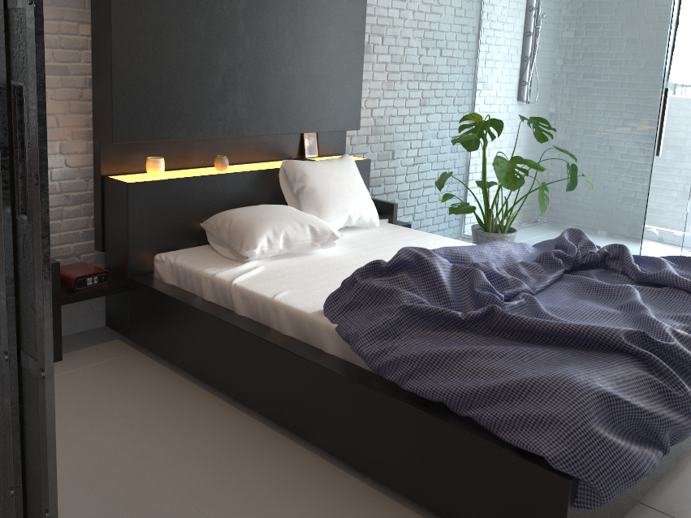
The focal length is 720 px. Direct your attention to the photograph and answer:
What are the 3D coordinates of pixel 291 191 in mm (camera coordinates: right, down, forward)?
(-288, -364, 3829)

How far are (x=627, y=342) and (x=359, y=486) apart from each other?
95 centimetres

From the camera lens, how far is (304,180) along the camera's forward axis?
12.2ft

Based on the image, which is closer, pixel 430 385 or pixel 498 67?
pixel 430 385

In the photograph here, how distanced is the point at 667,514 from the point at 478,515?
68cm

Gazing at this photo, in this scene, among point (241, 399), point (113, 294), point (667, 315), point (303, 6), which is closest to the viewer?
point (667, 315)

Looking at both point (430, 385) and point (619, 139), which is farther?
point (619, 139)

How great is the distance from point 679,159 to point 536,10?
4.76 ft

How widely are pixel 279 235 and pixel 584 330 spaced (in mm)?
1495

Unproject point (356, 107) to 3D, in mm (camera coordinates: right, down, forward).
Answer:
(70, -920, 4304)

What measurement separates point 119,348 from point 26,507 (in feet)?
5.67

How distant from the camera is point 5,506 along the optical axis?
5.46ft

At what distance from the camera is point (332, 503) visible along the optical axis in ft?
7.54

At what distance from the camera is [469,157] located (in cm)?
565

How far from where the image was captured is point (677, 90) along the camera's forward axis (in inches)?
188

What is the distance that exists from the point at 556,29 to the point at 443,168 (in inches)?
50.0

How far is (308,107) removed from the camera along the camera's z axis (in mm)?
4009

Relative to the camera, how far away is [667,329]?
7.52 feet

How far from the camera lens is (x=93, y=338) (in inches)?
135

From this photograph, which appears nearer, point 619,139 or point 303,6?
point 303,6

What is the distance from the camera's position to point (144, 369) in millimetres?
3127

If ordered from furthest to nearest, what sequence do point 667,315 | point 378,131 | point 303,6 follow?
1. point 378,131
2. point 303,6
3. point 667,315

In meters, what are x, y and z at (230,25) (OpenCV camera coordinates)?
(-0.58, -1.17, 3.49)
